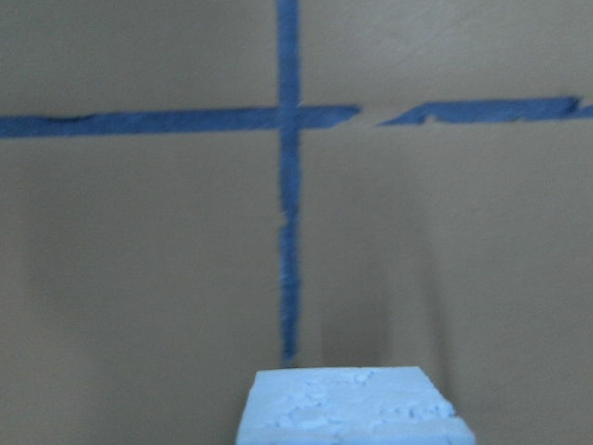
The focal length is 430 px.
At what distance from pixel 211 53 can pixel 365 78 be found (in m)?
0.07

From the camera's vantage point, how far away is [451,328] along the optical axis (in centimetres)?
19.1

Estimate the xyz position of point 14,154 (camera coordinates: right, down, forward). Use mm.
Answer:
(-127, -31, 195)

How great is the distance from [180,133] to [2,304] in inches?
4.38

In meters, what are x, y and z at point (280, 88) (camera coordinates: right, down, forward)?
(-0.007, -0.060, 0.194)

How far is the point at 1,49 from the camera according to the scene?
19.6 centimetres

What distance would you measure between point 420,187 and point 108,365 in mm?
160

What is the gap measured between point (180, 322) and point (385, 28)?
16.0 cm

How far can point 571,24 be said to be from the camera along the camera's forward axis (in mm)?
192

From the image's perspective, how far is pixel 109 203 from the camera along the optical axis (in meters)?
0.19

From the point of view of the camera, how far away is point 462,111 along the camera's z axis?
0.19m

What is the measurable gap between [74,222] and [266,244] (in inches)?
3.41

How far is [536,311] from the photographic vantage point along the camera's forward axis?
0.19 meters

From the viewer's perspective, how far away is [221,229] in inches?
7.61

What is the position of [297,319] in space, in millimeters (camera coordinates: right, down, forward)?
(1, 43, 192)

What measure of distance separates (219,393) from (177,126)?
0.395 ft

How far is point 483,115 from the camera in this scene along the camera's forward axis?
0.630ft

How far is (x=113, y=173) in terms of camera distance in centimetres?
19.4
